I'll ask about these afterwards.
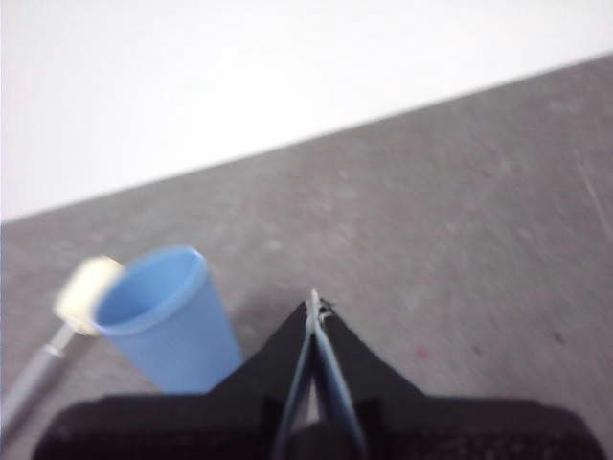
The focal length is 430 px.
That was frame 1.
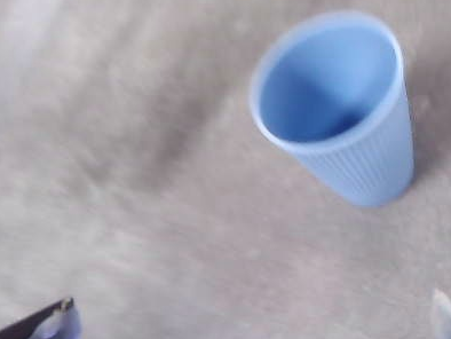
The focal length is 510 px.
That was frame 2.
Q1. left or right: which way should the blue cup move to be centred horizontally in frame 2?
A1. Left.

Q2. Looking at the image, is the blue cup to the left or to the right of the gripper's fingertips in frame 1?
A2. Left.

